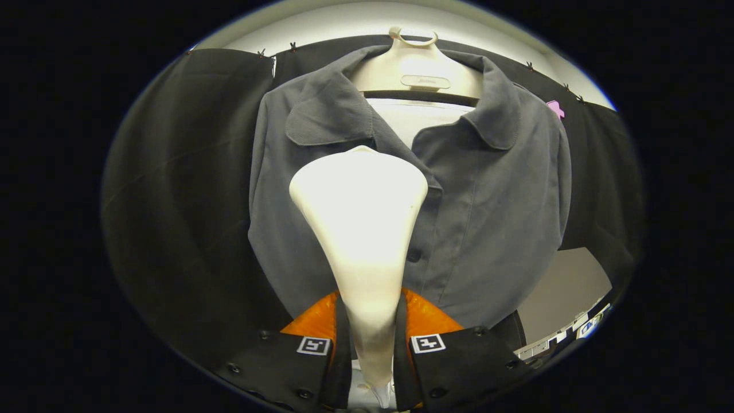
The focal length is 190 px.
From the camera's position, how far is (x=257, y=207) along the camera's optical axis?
0.743ft

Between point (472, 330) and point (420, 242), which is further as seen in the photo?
point (420, 242)

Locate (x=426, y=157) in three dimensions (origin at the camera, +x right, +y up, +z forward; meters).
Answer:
(0.054, 0.060, 0.174)

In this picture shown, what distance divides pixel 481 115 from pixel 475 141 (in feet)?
0.12

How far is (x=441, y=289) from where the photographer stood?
0.634 ft

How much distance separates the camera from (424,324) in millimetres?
82

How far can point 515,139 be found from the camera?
150mm

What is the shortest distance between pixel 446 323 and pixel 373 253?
68mm

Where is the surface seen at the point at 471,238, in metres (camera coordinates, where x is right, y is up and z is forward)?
(0.109, -0.038, 0.182)

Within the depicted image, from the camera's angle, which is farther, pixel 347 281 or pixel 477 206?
pixel 477 206

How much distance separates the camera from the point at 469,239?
18.2 cm

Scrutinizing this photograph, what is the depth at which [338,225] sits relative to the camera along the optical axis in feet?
0.36

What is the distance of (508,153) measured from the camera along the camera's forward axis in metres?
0.16

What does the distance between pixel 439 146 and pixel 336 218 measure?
0.13 m

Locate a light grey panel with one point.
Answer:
(565,287)

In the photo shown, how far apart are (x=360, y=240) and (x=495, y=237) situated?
16.5cm

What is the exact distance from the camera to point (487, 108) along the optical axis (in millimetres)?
136

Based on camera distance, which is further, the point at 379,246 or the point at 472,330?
the point at 379,246
